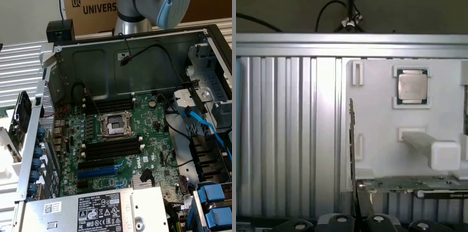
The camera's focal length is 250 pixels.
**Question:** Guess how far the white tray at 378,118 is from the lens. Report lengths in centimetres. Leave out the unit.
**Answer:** 39.5

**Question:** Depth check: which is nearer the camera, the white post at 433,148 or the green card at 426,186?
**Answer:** white post

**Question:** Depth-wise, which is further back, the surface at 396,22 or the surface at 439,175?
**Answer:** surface at 396,22

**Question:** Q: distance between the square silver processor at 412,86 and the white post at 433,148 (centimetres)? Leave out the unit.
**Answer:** 14.3

